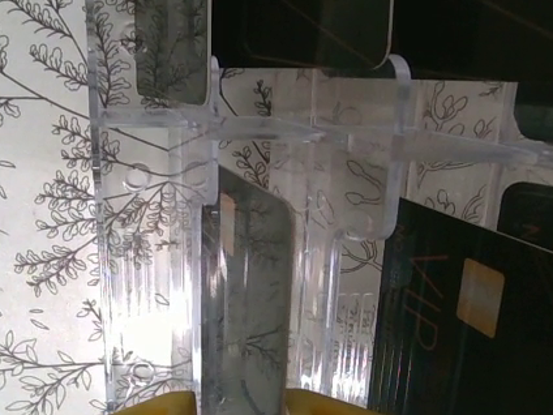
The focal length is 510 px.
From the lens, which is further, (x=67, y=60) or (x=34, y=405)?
(x=34, y=405)

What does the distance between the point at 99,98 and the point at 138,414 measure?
0.09 m

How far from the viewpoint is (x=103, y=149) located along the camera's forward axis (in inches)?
5.39

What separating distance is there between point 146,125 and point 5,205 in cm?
4.6

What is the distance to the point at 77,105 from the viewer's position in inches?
5.24

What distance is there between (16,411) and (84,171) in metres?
0.08

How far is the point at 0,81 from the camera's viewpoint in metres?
0.13

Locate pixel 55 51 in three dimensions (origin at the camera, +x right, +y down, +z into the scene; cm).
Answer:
(-5.8, -4.1, 12.9)

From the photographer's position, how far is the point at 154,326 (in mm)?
152

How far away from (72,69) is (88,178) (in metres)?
0.03

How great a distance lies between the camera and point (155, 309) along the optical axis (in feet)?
0.49

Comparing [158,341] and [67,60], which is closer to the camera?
[67,60]

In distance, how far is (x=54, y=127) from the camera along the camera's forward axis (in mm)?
133

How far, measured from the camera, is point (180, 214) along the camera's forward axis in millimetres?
144

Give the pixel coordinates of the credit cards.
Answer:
[515,389]

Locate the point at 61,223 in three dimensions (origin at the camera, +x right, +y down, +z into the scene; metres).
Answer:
(-0.061, 0.005, 0.140)

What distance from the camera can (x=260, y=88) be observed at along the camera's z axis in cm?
13.5

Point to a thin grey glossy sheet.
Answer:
[248, 337]
